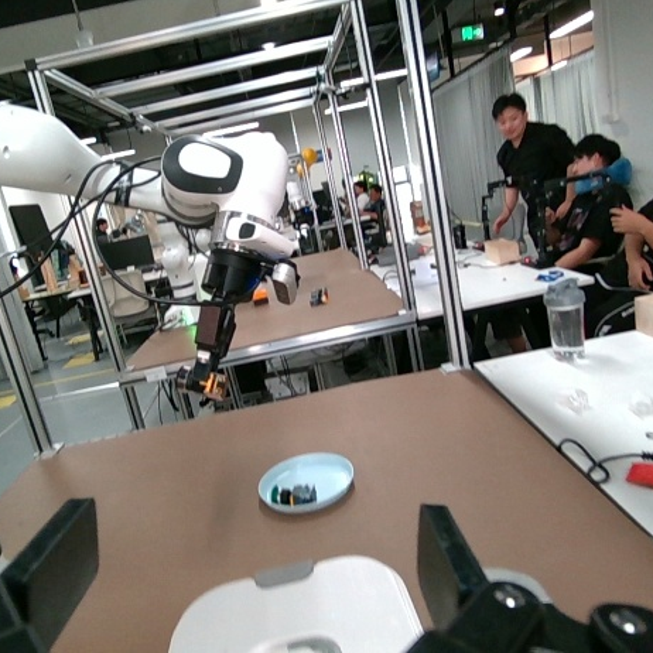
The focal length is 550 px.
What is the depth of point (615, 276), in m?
2.560
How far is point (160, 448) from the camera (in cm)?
135.7
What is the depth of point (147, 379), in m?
2.107
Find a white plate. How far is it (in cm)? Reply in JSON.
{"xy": [328, 472], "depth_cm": 105.1}
